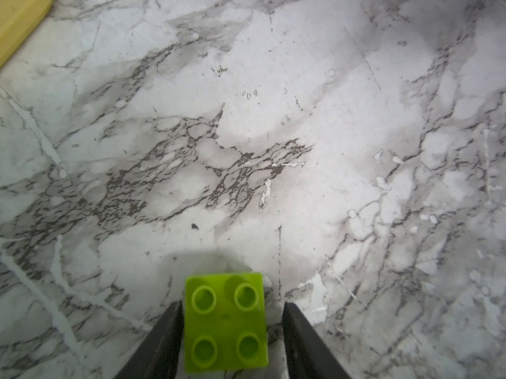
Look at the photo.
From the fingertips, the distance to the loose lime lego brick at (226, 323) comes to 0.7 inches.
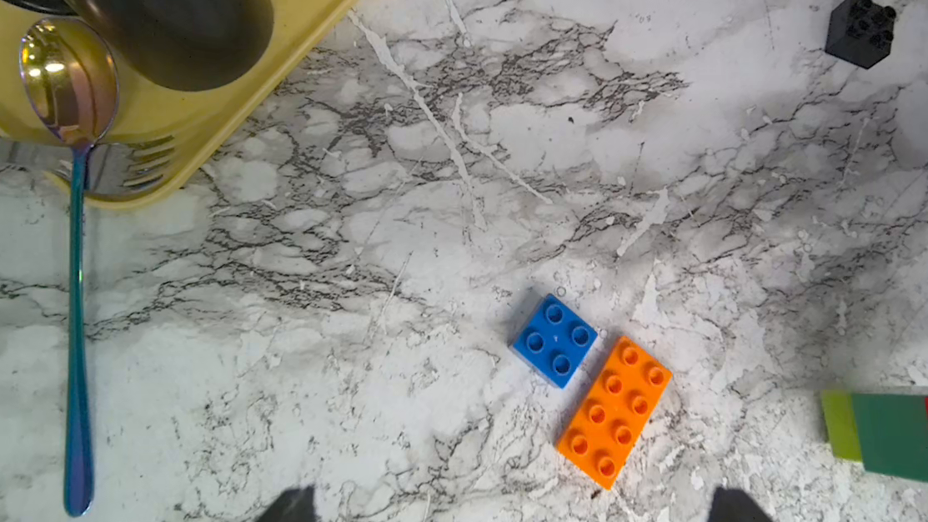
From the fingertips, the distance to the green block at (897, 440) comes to 8.6 inches.
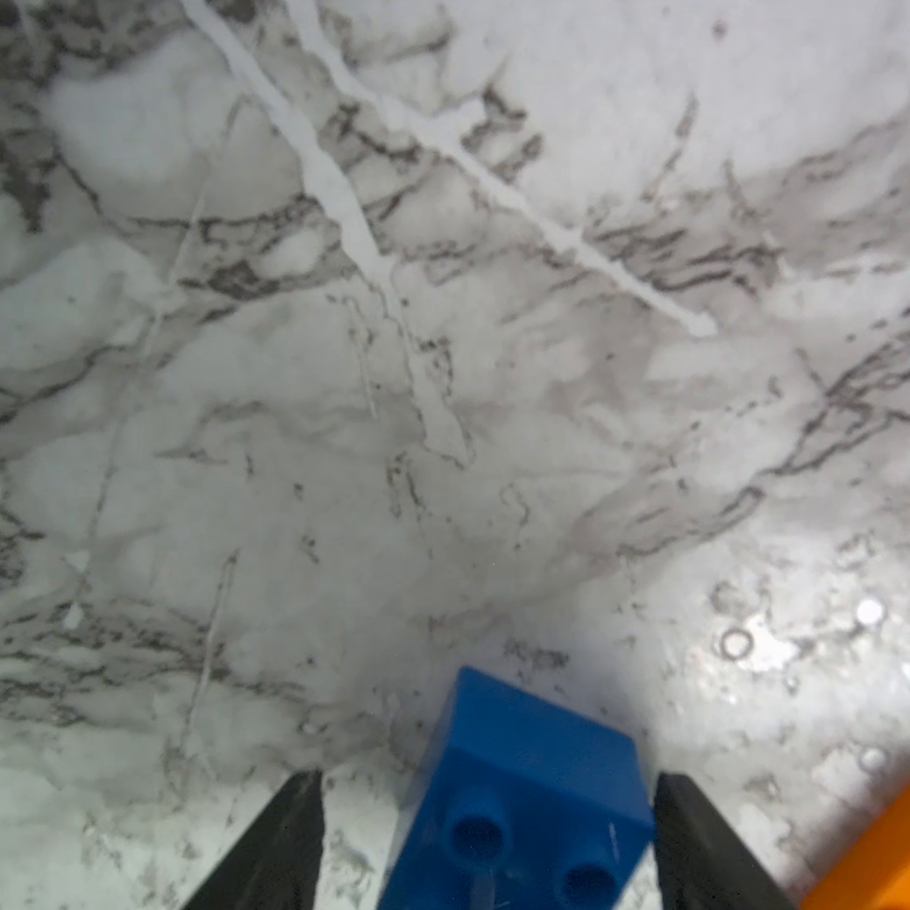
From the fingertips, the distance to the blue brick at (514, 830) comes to 0.9 inches.
